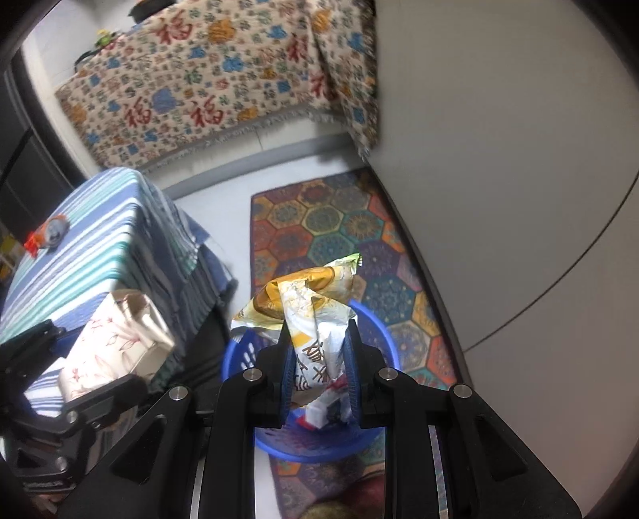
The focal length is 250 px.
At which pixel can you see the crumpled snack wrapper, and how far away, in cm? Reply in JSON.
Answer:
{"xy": [308, 311], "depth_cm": 9.5}

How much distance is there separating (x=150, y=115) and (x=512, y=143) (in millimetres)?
983

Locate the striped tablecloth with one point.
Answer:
(92,248)

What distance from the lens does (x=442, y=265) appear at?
0.448 meters

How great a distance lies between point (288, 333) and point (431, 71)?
0.402 meters

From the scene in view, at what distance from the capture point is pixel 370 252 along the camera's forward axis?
0.685 metres

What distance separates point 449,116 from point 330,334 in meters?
0.351

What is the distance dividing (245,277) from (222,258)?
124mm

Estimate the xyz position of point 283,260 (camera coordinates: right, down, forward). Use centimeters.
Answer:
(-9.8, -1.3, 71.6)

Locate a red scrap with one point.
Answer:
(31, 242)

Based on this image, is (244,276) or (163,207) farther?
(244,276)

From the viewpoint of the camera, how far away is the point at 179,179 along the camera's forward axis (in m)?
0.895

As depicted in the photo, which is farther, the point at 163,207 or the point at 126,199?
the point at 163,207

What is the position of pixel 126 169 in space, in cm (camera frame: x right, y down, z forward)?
(-34.3, -17.1, 32.2)

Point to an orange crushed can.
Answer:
[54, 232]

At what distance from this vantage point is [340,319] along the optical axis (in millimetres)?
102

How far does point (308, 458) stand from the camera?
236 millimetres

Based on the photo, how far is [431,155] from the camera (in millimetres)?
369

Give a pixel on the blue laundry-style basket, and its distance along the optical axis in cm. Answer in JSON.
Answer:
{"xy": [276, 443], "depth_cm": 27.0}

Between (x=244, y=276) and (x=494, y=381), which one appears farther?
(x=244, y=276)

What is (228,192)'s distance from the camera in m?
0.948

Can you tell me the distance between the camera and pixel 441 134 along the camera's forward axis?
31.2 centimetres
